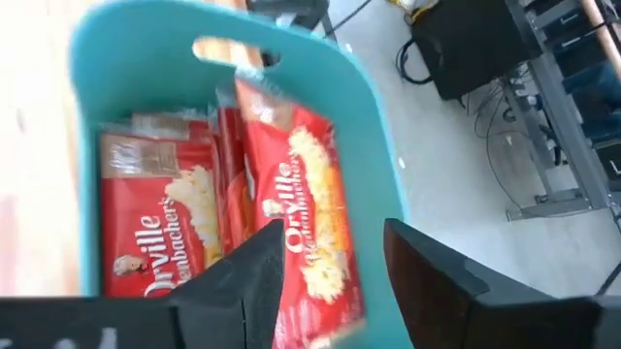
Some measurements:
Prompt: How far is the fingertip position from the teal plastic basket near (x=378, y=184)? Tell me briefly.
Response: Close to 12.7 cm.

